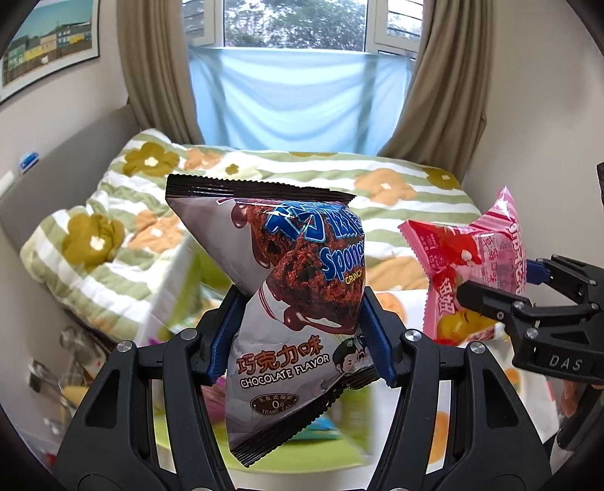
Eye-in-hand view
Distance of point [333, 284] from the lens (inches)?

3.3 in

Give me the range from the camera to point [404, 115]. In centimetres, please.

110.0 cm

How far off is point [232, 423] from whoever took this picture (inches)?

2.5 in

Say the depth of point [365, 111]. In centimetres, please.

119.3 cm

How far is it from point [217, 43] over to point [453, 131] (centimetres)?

150.2 cm

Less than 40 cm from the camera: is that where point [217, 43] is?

No

